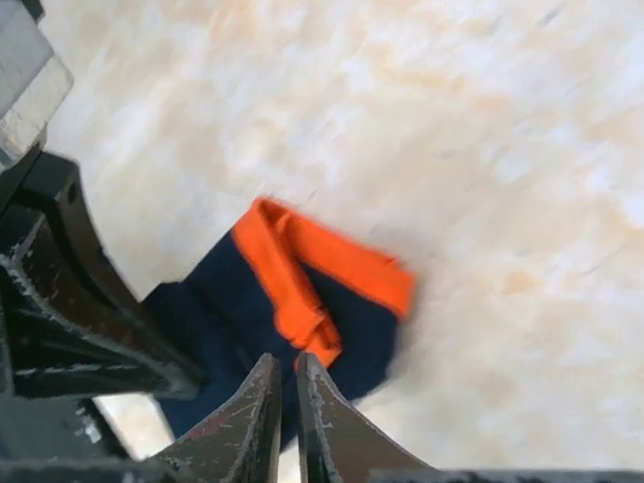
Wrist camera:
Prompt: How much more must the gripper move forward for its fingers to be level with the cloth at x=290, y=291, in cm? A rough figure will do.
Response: 7

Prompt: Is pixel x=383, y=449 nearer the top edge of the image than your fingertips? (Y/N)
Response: N

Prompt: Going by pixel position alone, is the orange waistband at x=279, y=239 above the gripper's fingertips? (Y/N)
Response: Y

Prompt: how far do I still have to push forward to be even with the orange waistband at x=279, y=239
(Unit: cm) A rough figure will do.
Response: 10

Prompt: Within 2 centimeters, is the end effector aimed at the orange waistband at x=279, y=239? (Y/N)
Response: N

